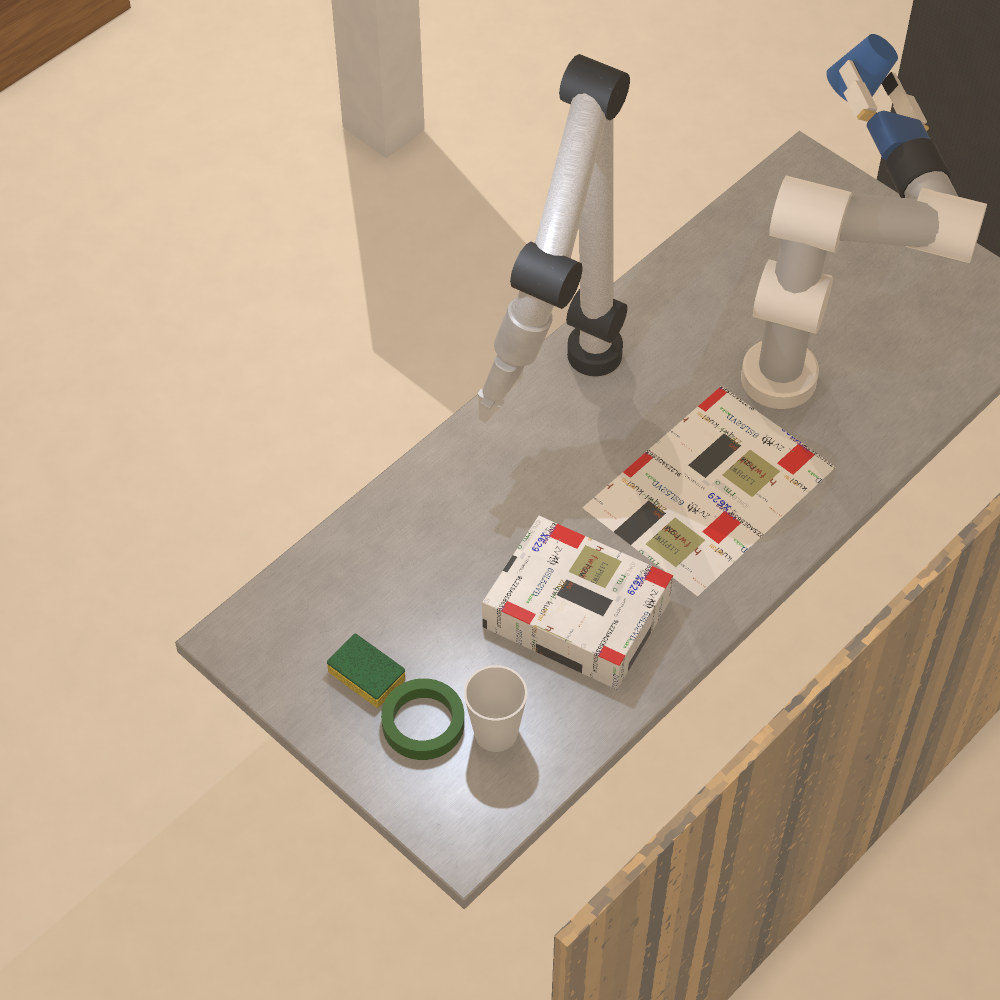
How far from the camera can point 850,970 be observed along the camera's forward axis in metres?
3.251

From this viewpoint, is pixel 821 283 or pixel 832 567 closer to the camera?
pixel 821 283

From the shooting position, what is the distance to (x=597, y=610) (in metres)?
2.722

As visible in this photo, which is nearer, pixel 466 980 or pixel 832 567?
pixel 466 980

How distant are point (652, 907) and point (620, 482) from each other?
64.3cm

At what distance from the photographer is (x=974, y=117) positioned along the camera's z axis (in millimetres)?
3565

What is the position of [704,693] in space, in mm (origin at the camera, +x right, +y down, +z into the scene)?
(345, 327, 3536)

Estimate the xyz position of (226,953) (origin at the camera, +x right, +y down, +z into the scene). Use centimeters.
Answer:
(-42.7, 70.8, 327.0)

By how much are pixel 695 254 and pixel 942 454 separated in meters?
0.886

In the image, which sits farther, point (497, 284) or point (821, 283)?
point (497, 284)

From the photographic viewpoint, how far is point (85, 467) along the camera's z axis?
3813 millimetres

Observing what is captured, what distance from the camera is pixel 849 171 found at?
326.0cm

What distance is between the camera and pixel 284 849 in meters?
3.372

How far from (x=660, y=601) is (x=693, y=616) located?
0.068 m

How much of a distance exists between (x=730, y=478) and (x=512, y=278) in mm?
562

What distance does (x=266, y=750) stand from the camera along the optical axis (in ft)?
11.405

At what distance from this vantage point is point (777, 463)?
2935 millimetres
